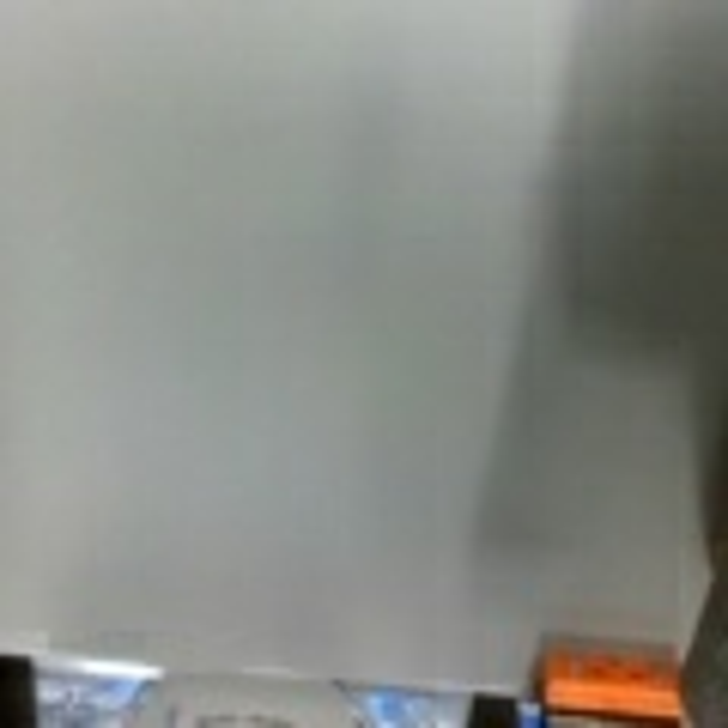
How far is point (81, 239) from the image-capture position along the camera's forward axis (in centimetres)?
31.1

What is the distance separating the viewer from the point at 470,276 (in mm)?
312

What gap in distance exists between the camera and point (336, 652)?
383 mm

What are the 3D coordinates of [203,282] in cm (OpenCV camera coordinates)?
(-6.5, -3.8, 31.6)

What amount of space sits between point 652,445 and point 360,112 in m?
0.159

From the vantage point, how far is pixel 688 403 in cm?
33.1

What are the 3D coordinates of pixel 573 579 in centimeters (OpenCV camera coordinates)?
(7.1, 7.4, 36.6)

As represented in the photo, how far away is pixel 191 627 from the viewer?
37.9 cm

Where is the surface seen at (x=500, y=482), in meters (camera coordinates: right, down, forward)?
(0.040, 0.034, 0.347)

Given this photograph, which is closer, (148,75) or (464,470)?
(148,75)

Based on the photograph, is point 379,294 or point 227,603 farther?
point 227,603

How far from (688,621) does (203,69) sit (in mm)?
274

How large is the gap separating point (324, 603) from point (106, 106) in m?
0.203

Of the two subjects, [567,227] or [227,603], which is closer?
[567,227]

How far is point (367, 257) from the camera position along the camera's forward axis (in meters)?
0.310

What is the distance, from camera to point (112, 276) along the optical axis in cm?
31.6

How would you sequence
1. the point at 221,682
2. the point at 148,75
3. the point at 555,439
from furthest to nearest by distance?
1. the point at 221,682
2. the point at 555,439
3. the point at 148,75

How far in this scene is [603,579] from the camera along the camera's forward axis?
0.365m

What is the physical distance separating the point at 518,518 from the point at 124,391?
15.5cm

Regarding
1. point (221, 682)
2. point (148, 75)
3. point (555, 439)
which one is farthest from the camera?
point (221, 682)

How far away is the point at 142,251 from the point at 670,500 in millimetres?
212

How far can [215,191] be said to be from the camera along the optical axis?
0.302 metres

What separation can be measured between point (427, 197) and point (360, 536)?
0.447 ft
